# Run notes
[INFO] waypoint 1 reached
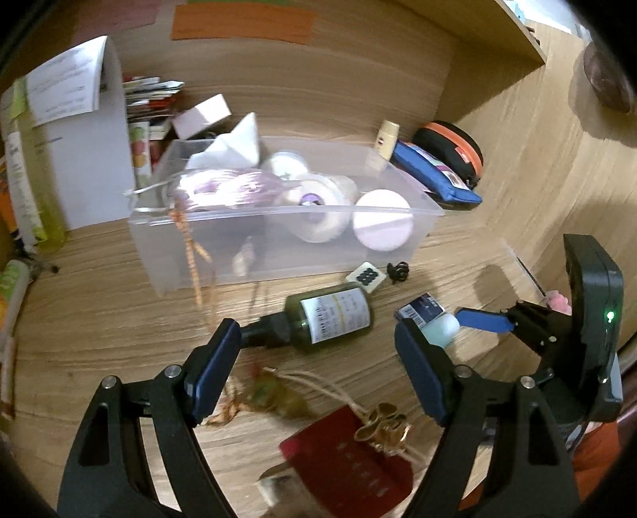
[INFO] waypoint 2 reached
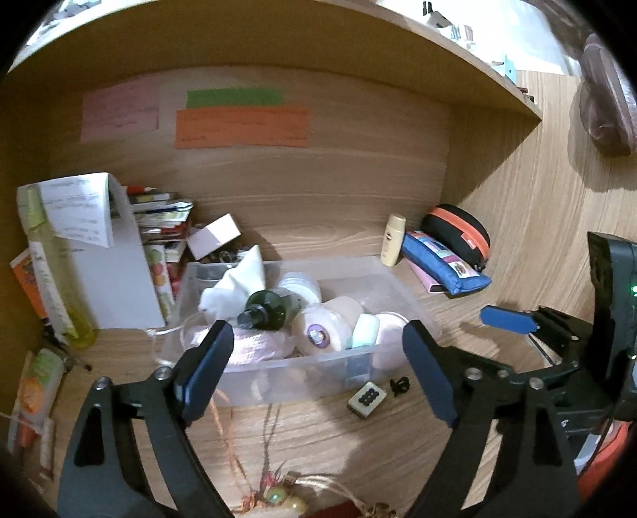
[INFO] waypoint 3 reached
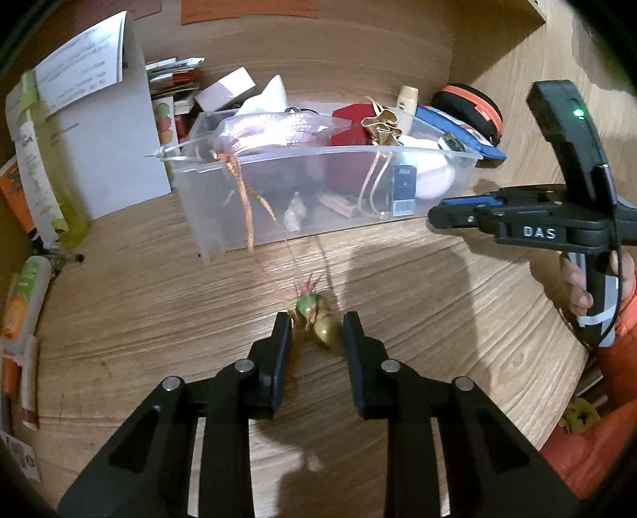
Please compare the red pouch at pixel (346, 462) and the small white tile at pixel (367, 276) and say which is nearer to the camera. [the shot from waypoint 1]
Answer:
the red pouch
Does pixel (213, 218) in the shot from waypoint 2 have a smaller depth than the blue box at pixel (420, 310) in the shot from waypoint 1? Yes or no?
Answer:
no
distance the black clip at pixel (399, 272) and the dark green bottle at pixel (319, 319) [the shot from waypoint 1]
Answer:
117 mm
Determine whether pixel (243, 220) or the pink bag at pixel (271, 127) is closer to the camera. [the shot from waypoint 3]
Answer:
the pink bag at pixel (271, 127)
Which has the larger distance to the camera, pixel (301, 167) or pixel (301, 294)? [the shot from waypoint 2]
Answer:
pixel (301, 167)
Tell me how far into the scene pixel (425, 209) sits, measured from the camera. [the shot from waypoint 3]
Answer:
219 mm
